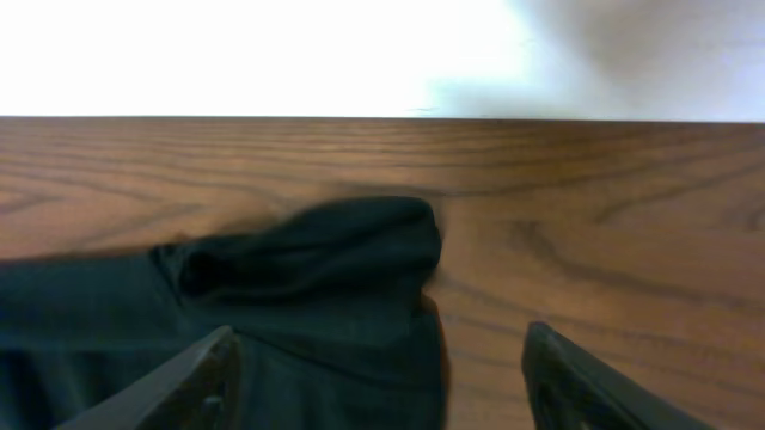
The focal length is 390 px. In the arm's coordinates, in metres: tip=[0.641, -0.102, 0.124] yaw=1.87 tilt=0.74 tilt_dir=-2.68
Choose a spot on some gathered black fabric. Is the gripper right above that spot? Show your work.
Gathered black fabric: pixel (312, 282)
Going straight down, the gripper lands at: (413, 343)
Error right in the picture ≈ -0.060 m
Error up in the picture ≈ 0.034 m
Picture right, in the arm's axes = (cos(yaw), sin(yaw)) = (cos(1.87), sin(1.87)) = (-0.295, 0.956)
Picture up, in the arm's axes = (-sin(yaw), cos(yaw)) = (-0.956, -0.295)
Move = error right * picture right + error up * picture up = -0.060 * (-0.295, 0.956) + 0.034 * (-0.956, -0.295) = (-0.015, -0.067) m
Target = tip + move = (0.641, -0.102) + (-0.015, -0.067) = (0.626, -0.169) m
Length of the move = sqrt((-0.015)^2 + (-0.067)^2) = 0.069 m
Lined up (within 0.02 m)? 0.069 >= 0.02, so no
